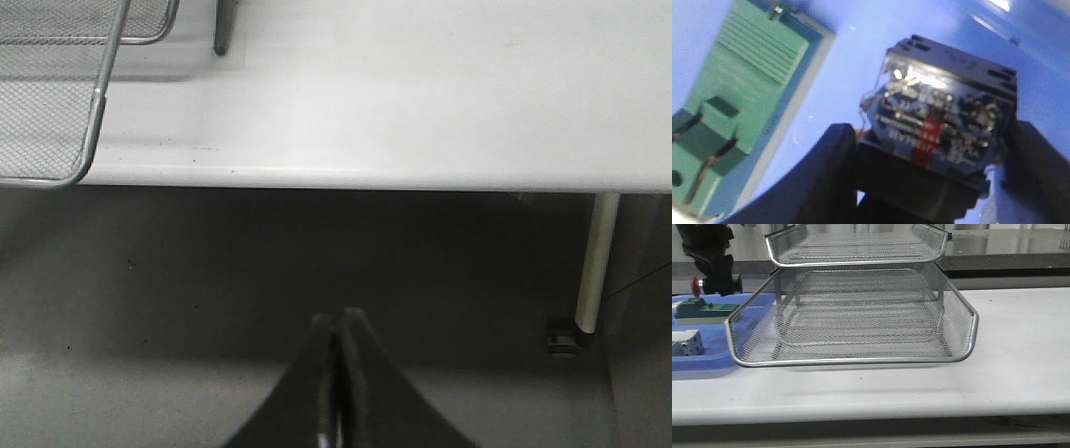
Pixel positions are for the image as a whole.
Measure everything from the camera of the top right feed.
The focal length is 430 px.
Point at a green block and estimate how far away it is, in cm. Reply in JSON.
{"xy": [738, 93], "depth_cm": 20.9}
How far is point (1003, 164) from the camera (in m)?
0.12
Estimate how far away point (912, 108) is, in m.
0.11
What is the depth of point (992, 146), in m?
0.11
